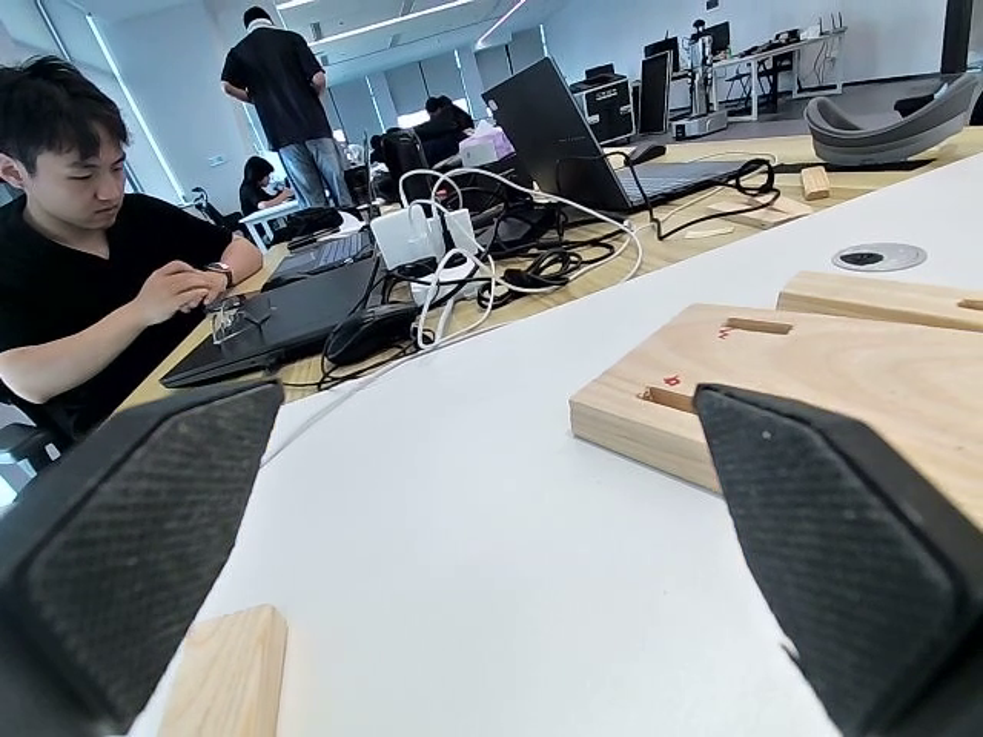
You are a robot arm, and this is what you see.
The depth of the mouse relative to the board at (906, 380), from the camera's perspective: farther.
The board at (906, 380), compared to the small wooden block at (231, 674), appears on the right side in the image.
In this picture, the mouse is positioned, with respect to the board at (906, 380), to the left.
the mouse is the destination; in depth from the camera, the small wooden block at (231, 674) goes farther
